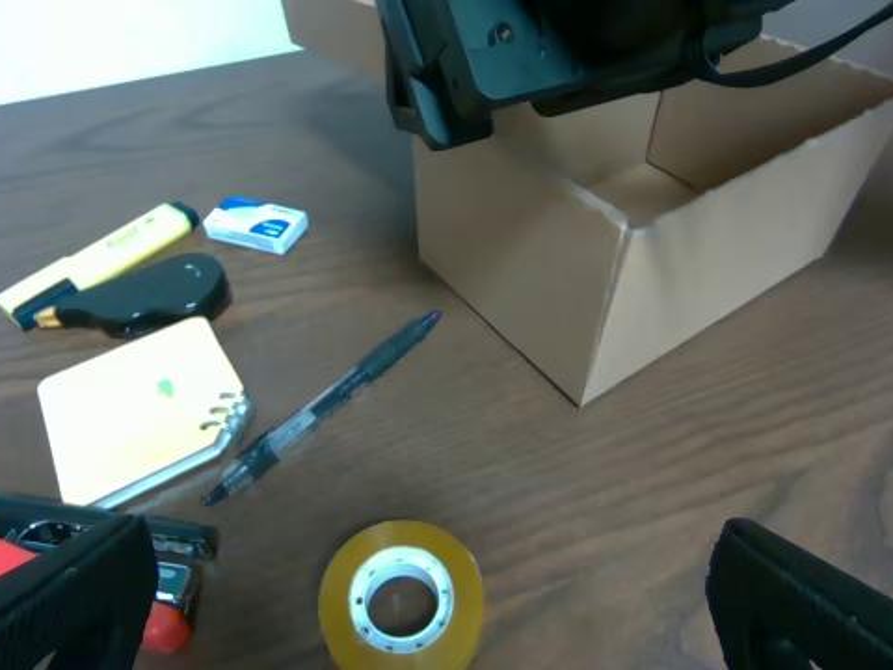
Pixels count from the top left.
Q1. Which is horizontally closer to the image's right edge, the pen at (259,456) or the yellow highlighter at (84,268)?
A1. The pen

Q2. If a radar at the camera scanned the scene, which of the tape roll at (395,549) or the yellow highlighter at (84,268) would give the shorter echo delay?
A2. The tape roll

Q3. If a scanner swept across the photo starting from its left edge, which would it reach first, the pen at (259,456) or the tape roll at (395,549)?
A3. The pen

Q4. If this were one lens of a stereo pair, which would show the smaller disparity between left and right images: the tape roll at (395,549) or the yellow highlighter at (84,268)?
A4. The yellow highlighter

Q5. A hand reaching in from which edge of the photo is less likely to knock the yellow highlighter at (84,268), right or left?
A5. Right

